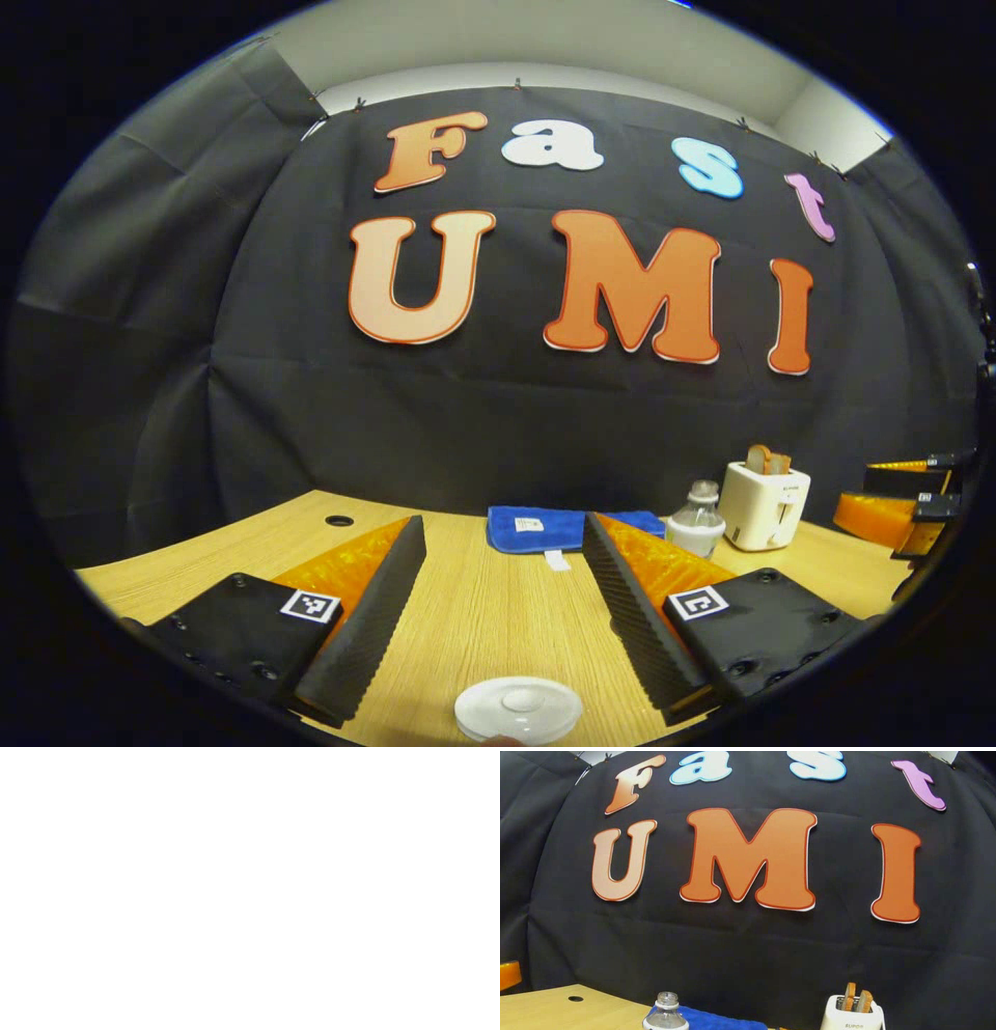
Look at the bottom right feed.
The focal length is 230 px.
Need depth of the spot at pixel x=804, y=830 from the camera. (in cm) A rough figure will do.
around 53 centimetres
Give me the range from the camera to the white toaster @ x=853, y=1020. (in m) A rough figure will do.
around 0.29 metres
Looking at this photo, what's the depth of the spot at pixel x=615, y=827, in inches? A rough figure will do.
around 26 inches
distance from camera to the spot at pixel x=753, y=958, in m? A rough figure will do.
around 0.50 metres
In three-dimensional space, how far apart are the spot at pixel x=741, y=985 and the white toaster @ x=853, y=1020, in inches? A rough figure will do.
around 12 inches
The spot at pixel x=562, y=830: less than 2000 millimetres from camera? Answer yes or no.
yes
